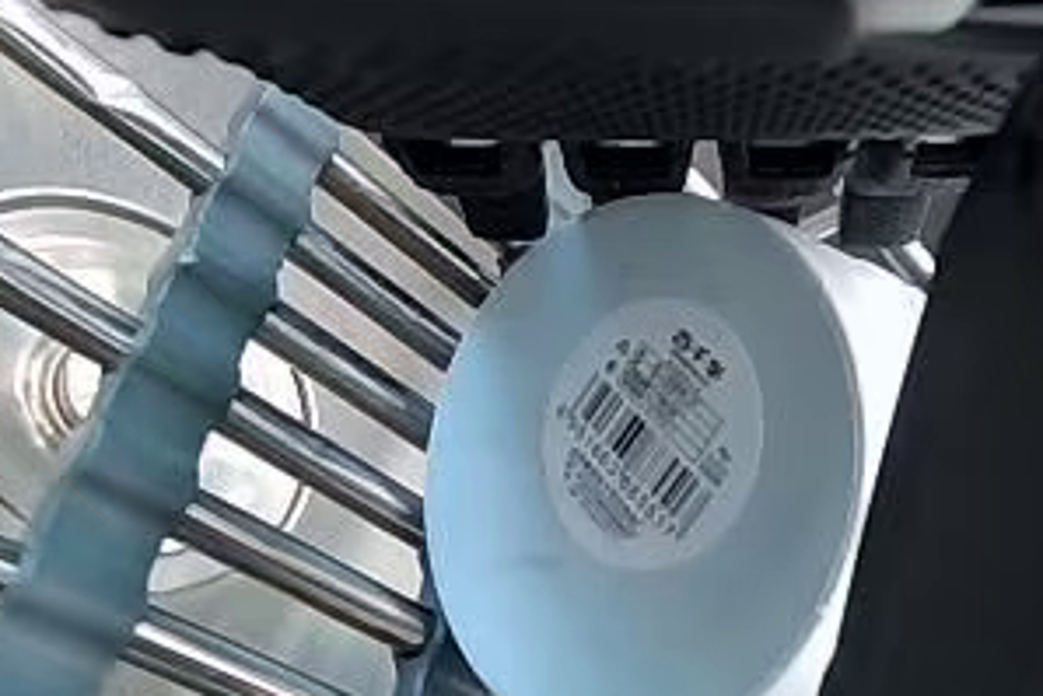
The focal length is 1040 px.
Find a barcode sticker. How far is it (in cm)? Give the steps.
Pixel: (656, 407)
Edge pixels: (652, 302), (652, 568)
Size in the image = 568 - 302 = 266 px
Physical size ≈ 3.0 cm
Depth = focal length · physical size / size in the image = 1040 · 3.0 / 266 = 11.7 cm
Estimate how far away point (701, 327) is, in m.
0.11
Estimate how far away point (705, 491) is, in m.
0.11
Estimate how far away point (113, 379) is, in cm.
11.6
